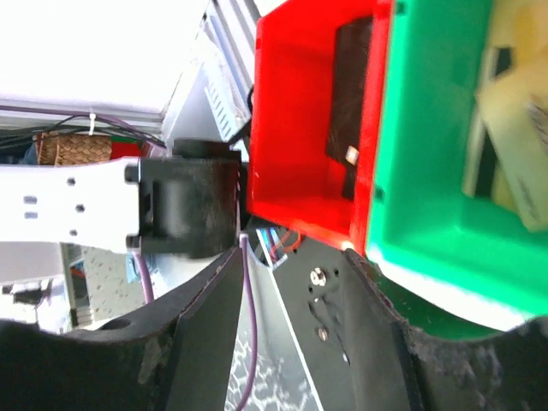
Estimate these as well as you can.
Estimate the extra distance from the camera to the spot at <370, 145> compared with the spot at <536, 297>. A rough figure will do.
The gap is 0.06 m.
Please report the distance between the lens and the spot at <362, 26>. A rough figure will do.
I'd estimate 0.27 m.
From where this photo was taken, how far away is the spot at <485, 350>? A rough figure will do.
Around 0.04 m.
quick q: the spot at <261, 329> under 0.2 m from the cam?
No
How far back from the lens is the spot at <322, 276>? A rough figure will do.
About 0.33 m from the camera.
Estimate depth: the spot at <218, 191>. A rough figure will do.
0.26 m from the camera.
